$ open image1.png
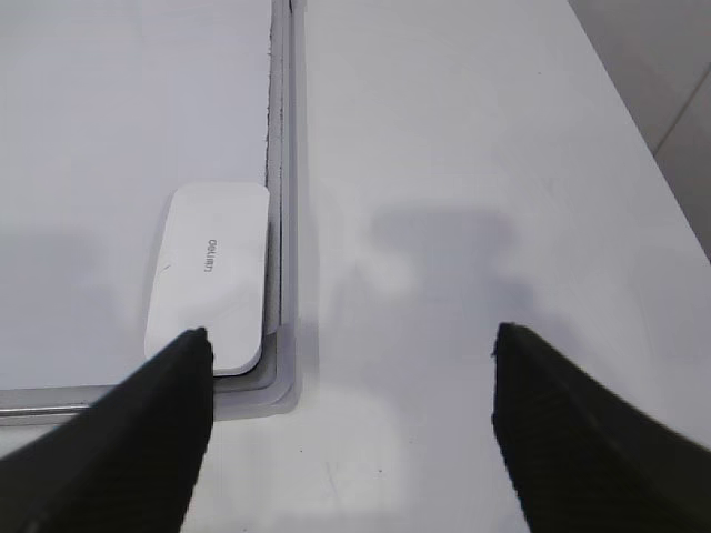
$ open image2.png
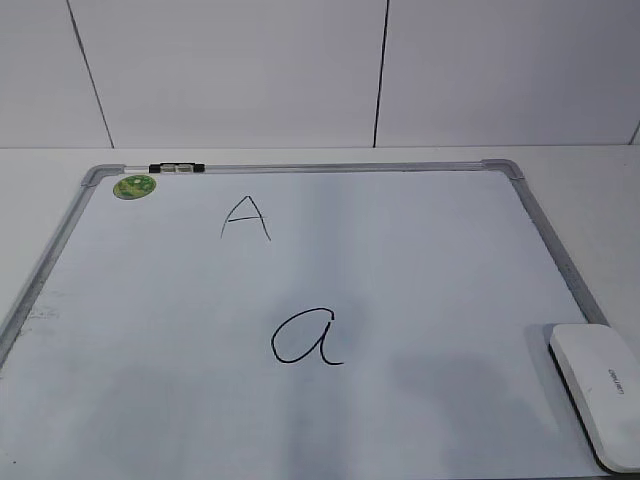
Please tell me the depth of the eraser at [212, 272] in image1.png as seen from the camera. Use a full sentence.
The z-distance from the camera to the eraser at [212, 272] in image1.png is 30.6 cm.
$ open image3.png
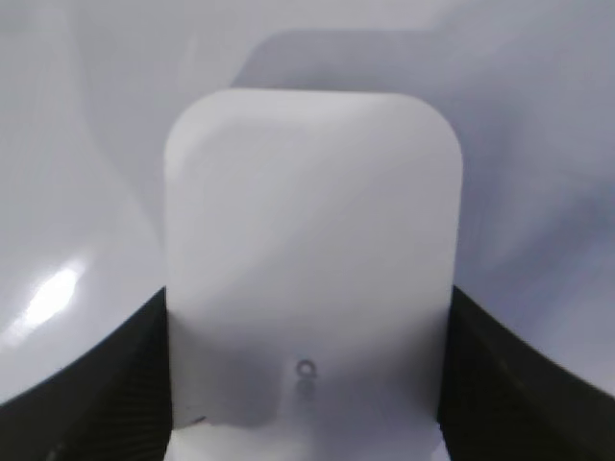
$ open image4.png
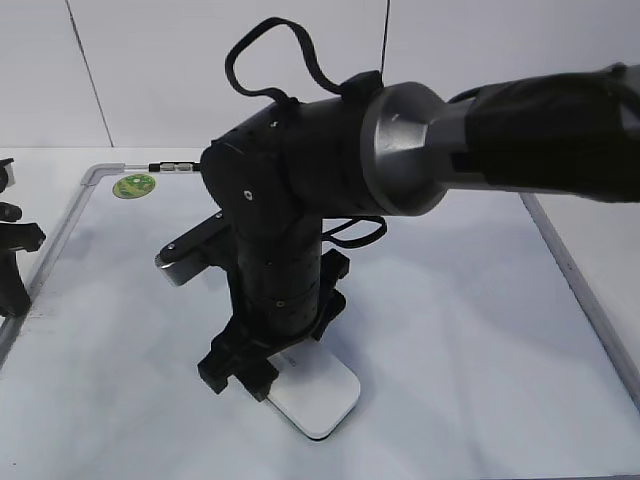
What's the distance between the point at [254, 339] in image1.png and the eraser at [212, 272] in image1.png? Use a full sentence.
From the point at [254, 339] in image1.png to the eraser at [212, 272] in image1.png it is 4.7 cm.
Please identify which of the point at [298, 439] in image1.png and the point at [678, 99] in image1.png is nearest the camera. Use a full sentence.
Of the two, the point at [298, 439] in image1.png and the point at [678, 99] in image1.png, the one nearest the camera is the point at [298, 439] in image1.png.
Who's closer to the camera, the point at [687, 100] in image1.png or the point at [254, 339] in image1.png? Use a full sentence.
In the comparison between the point at [687, 100] in image1.png and the point at [254, 339] in image1.png, the closer to the camera is the point at [254, 339] in image1.png.
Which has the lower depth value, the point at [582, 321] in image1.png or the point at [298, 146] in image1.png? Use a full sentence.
In the comparison between the point at [582, 321] in image1.png and the point at [298, 146] in image1.png, the closer to the camera is the point at [582, 321] in image1.png.
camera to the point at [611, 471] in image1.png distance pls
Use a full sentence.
Relative to the camera, the point at [611, 471] in image1.png sits at a depth of 7.2 cm.
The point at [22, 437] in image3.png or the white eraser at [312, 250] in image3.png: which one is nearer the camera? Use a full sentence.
The nearer to the camera, of the point at [22, 437] in image3.png and the white eraser at [312, 250] in image3.png, is the point at [22, 437] in image3.png.
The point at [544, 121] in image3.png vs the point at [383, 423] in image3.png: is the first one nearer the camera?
No.
